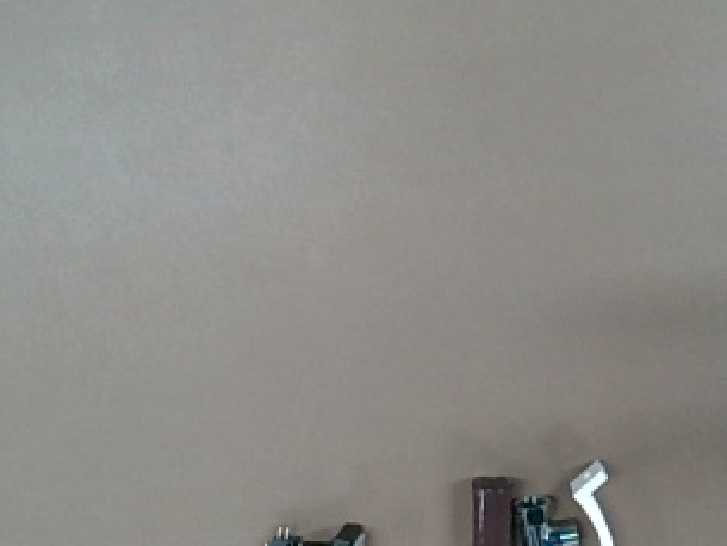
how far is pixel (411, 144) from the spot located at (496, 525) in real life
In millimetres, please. ~252 mm
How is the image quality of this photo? Soft, grainy and slightly blurry
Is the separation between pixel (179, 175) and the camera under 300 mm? no
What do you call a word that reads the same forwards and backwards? It is called a palindrome.
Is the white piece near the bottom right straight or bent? The white piece is bent.
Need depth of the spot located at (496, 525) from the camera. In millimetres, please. I'd say 587 mm.
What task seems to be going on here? Possibly sorting or picking up small parts
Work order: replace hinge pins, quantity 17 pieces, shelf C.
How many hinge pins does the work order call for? The work order calls for 17 pieces.
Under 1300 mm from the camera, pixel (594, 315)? yes
